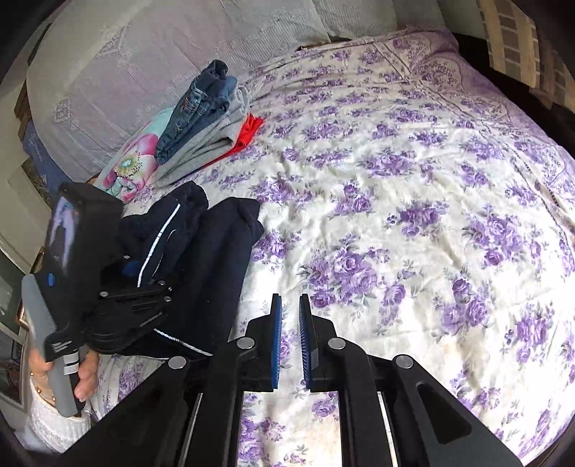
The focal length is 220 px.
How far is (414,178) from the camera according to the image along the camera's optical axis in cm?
21.7

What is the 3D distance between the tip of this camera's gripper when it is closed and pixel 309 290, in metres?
0.063

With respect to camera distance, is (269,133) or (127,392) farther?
(269,133)

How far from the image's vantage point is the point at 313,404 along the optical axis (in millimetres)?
130

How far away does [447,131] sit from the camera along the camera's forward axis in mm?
247

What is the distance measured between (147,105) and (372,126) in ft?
2.859

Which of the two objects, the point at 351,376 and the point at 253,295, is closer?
the point at 351,376

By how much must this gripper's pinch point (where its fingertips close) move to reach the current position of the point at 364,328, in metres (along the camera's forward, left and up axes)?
(0.023, -0.056, -0.027)

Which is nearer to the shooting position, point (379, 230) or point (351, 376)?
point (351, 376)

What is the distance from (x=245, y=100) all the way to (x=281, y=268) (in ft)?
1.347

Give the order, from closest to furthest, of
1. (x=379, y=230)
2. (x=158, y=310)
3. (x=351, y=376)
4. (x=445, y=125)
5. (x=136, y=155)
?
(x=351, y=376) → (x=158, y=310) → (x=379, y=230) → (x=445, y=125) → (x=136, y=155)

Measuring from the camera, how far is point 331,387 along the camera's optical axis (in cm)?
6.7

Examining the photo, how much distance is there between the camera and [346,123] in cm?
34.0

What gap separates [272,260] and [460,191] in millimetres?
219

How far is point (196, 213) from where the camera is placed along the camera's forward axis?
0.240m

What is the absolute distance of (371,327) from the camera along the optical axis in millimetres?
151

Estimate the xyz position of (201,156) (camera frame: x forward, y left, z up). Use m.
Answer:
(0.428, 0.191, 0.193)

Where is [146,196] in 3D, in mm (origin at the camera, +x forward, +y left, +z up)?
(476, 369, 125)

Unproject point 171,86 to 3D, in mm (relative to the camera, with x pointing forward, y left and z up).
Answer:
(593, 446, 606)

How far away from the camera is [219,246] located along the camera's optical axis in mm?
218

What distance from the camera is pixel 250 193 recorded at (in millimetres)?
300

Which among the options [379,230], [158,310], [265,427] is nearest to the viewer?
[265,427]

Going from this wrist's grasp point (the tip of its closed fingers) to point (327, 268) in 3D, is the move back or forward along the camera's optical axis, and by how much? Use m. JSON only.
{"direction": "forward", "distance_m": 0.068}

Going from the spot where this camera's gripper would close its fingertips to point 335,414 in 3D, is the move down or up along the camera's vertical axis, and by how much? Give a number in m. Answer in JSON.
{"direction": "down", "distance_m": 0.083}

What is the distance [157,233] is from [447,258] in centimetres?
27.9

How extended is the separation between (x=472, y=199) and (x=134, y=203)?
667mm

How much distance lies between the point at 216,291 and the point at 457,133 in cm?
39.7
